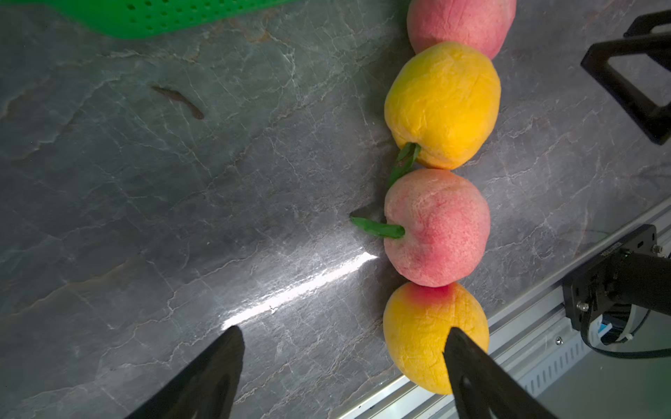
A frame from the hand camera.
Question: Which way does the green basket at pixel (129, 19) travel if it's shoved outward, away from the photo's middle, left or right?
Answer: Left

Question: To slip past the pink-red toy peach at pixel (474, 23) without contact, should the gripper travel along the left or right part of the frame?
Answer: Left

